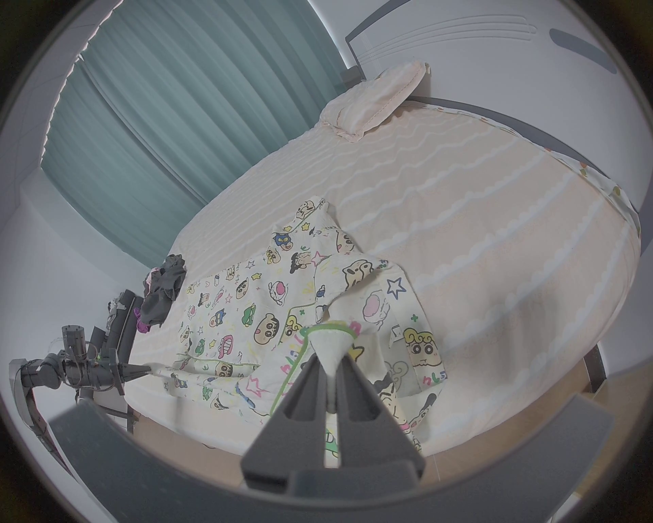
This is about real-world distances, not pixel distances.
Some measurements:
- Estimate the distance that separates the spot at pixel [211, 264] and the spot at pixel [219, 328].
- About 29.1 cm.
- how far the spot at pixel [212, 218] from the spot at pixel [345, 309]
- About 100.4 cm.
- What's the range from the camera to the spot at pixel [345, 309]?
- About 21.4 cm.
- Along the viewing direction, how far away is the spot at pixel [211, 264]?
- About 53.7 cm.
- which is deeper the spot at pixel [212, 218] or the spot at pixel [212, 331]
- The spot at pixel [212, 218].
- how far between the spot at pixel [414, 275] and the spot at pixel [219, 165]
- About 175.5 cm.
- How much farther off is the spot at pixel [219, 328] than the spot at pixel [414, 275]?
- About 12.4 cm.
